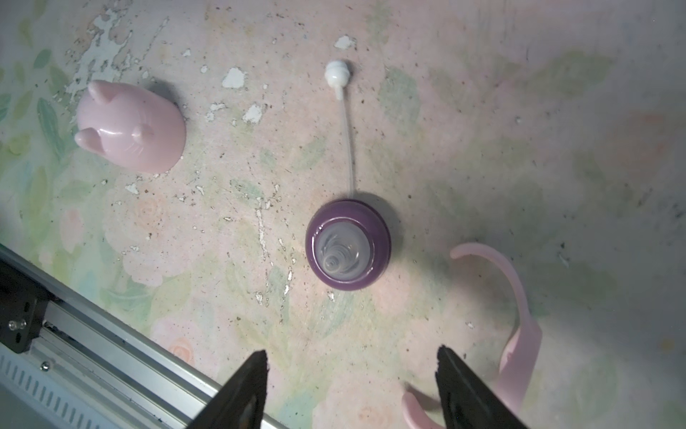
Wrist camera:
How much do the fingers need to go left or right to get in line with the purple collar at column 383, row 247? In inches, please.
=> 1.0 inches right
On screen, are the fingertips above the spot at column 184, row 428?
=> yes
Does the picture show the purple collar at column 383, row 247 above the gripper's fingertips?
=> yes
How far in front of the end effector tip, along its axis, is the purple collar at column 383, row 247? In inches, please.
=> 3.5 inches
